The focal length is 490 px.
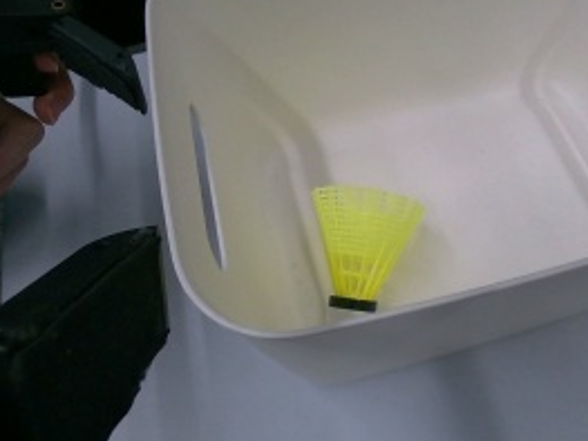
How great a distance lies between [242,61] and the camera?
10.65 inches

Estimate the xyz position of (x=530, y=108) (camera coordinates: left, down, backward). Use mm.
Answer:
(-167, -79, -323)

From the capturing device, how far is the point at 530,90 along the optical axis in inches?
12.85

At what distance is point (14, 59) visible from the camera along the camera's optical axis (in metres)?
0.213

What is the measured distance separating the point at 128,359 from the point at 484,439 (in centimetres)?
23.2

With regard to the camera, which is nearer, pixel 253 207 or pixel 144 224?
pixel 253 207

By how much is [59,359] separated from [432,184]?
281 mm

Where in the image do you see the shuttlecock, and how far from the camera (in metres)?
(365,240), 0.264 metres

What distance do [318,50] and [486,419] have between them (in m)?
0.226

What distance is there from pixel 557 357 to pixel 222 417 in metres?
0.187

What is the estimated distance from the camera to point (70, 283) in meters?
0.066

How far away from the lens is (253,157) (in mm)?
308

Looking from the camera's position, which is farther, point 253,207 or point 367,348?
point 253,207

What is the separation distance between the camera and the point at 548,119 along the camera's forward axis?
31.6 cm

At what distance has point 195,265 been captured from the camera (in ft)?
0.539

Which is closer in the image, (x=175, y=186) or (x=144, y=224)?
(x=175, y=186)

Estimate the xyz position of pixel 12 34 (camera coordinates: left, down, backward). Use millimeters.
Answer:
(107, -72, -198)

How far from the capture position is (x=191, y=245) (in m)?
0.168
